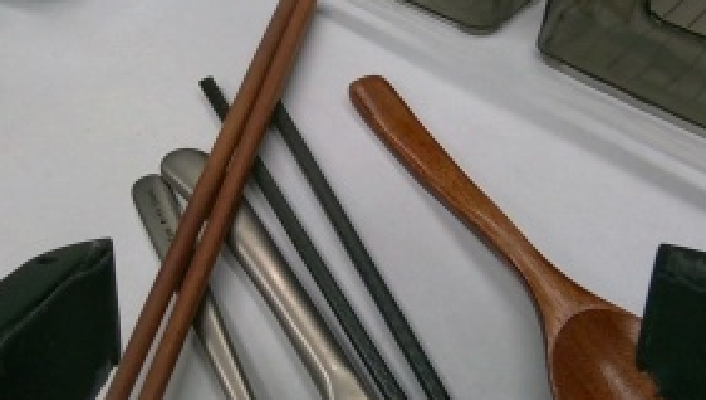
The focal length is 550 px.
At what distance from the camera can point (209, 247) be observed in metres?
0.16

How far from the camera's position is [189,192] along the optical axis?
0.18m

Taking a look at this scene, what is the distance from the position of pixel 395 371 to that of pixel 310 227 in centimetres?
5.5

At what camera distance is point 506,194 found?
18.2cm

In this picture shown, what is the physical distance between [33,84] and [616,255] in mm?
243

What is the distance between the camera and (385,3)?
257 mm

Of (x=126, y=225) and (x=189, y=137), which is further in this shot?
(x=189, y=137)

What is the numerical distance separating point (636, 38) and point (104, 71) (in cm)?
21.3

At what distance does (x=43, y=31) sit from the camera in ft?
0.87

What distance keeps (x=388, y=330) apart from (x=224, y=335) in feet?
0.15

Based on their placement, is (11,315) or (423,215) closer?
(11,315)

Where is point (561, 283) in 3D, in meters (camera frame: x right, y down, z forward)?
(0.056, 0.022, 0.149)

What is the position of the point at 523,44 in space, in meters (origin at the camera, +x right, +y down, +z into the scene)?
(0.070, -0.064, 0.231)

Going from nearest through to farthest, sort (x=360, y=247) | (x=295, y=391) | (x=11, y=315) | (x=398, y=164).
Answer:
(x=11, y=315) → (x=295, y=391) → (x=360, y=247) → (x=398, y=164)

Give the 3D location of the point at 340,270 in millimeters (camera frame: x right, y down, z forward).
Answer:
(-4, 22, 166)

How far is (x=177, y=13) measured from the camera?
10.50 inches

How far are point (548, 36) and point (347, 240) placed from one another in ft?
0.38

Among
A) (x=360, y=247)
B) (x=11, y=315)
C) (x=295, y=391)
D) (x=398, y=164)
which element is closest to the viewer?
(x=11, y=315)

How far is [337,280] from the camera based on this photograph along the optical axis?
0.16 meters

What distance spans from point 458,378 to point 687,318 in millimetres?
72

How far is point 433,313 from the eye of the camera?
155 millimetres

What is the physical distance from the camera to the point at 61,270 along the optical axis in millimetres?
71

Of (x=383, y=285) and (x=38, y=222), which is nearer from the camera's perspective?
(x=383, y=285)
